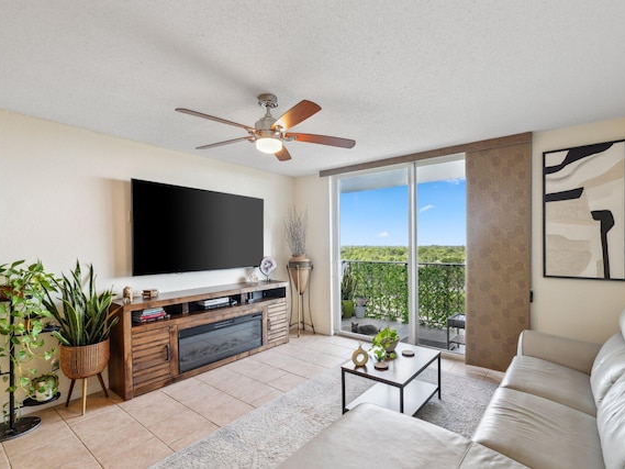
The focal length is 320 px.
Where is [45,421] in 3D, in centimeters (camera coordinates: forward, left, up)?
(252, 206, -145)

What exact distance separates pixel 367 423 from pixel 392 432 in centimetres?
13

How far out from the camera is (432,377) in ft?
10.1

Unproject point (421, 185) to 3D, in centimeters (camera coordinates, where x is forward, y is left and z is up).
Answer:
(397, -139, 63)

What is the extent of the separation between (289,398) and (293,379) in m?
0.39

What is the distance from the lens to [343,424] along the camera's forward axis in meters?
1.57

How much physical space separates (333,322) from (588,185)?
3.39 m

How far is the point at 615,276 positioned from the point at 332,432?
2821 mm

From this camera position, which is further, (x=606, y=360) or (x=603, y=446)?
(x=606, y=360)

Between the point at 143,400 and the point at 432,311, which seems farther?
the point at 432,311

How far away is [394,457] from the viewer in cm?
132

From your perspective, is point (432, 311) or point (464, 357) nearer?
point (464, 357)

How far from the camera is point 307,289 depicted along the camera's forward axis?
4.94 metres

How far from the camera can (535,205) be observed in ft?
9.85

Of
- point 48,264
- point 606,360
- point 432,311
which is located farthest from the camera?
point 432,311

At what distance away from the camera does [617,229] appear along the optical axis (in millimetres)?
2605

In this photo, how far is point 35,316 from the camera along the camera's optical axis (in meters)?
2.61

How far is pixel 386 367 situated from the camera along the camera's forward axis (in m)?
2.39

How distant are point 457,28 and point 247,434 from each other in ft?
9.26

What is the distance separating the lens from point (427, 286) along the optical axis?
165 inches

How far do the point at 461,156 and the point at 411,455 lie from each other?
3.10 metres

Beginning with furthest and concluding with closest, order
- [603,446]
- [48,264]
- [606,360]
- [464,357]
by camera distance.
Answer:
1. [464,357]
2. [48,264]
3. [606,360]
4. [603,446]

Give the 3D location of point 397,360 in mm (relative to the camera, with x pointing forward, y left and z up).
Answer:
(2537, -692, -1027)
